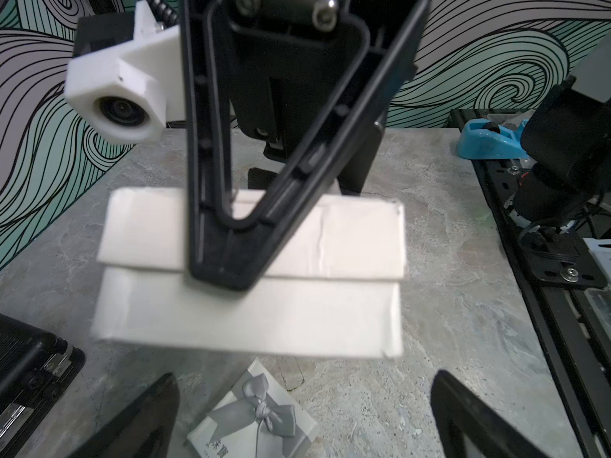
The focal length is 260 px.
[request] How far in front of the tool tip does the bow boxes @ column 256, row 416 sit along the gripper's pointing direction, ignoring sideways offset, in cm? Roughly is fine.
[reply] ~6 centimeters
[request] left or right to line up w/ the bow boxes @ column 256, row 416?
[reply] left
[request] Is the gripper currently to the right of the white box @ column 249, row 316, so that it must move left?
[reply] yes
